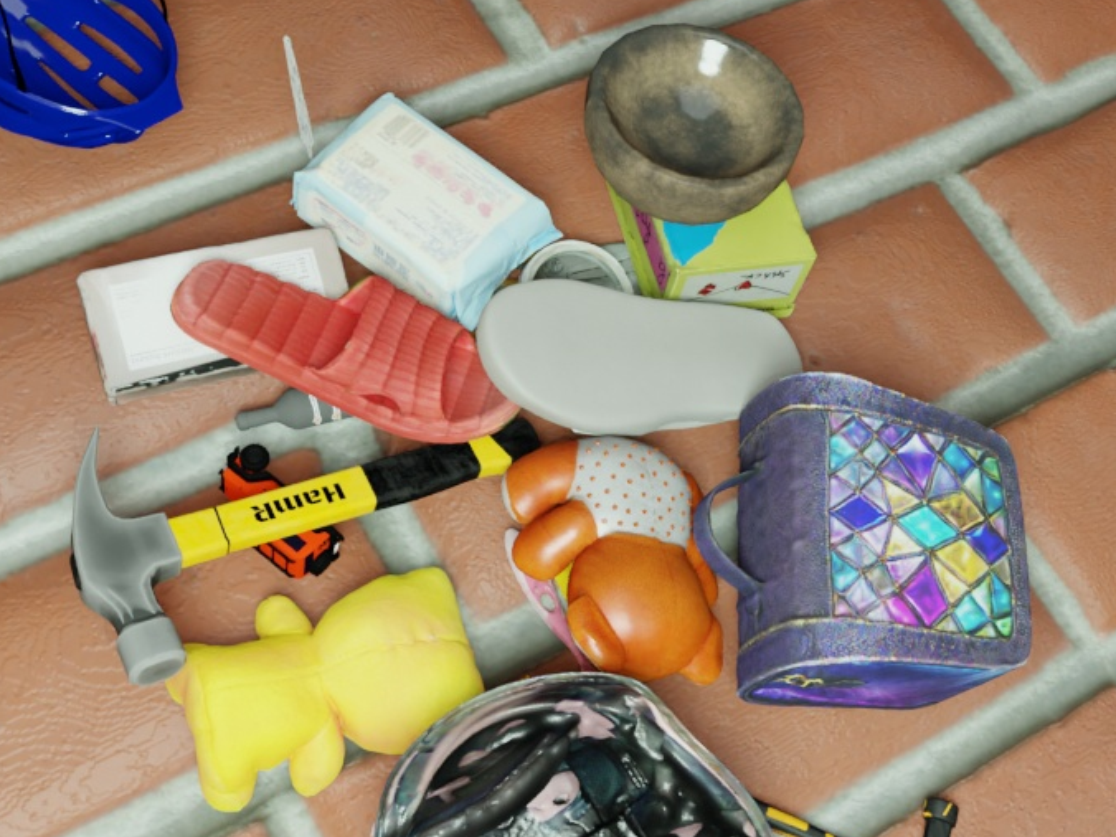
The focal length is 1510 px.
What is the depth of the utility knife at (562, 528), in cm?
107.0
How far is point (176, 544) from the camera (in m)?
0.976
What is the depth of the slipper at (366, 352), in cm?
103.3
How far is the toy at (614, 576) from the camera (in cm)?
102.2
